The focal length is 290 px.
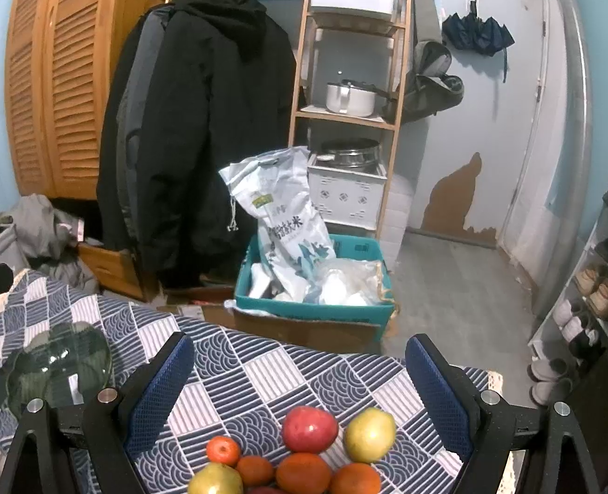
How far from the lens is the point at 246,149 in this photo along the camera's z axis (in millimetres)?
655

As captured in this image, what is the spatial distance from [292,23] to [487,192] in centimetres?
139.5

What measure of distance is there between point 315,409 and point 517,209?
5.782ft

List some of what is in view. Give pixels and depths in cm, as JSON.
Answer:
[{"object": "patterned cloth", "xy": [266, 373], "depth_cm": 41.6}]

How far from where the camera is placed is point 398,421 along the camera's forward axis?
0.360 m

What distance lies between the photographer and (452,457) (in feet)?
0.961

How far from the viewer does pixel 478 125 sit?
4.196ft

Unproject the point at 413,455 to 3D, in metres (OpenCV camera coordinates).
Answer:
(0.159, 0.296, 0.309)

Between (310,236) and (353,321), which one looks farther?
(310,236)

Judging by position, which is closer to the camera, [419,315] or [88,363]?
[88,363]

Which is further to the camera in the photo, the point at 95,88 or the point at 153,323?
the point at 95,88

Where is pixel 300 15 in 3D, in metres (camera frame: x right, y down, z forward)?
(-0.011, -0.857, 0.805)

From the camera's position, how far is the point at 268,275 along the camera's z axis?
0.688m

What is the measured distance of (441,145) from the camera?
54.59 inches

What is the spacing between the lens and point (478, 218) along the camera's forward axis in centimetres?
155.0

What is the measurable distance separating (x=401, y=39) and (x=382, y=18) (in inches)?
10.37

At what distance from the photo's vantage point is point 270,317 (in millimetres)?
606

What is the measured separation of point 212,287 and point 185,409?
1.948ft
